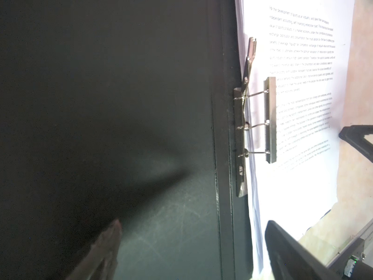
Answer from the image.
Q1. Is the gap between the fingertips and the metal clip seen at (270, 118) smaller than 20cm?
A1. yep

